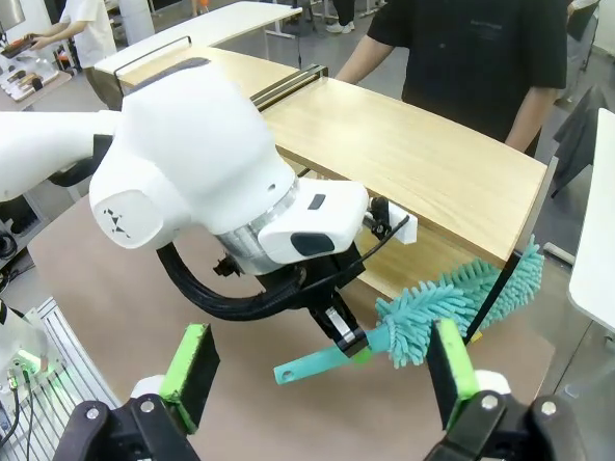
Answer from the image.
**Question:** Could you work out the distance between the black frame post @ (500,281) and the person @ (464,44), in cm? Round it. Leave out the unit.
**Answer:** 60

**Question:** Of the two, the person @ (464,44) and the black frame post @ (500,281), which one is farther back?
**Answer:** person

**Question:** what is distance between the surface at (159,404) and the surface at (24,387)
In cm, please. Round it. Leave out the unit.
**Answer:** 96

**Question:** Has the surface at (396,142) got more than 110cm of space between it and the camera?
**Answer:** No

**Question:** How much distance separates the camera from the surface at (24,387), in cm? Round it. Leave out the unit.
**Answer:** 69

